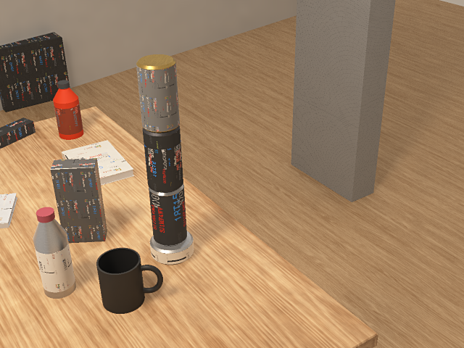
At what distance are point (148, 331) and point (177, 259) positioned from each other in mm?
181

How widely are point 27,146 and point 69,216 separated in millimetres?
487

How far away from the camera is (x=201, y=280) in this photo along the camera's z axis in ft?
3.859

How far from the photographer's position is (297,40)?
9.345 feet

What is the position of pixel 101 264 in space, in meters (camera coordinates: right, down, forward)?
(-0.230, 0.160, 1.105)

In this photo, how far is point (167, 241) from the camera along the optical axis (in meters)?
1.200

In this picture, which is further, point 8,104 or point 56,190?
point 8,104

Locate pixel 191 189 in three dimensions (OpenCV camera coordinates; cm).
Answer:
(-9.5, 3.6, 145.7)

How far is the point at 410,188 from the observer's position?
297.8cm

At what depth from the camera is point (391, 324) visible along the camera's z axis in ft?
7.211

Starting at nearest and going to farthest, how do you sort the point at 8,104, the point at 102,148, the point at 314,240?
the point at 102,148 < the point at 314,240 < the point at 8,104

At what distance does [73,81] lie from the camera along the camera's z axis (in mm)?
4123

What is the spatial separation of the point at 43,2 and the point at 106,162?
2.594 metres

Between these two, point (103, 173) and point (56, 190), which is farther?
point (103, 173)

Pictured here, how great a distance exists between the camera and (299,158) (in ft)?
10.216

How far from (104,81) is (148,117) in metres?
3.267

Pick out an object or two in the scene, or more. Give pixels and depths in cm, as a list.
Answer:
- can (163, 160): 111.0 cm

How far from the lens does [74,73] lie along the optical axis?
4.106m
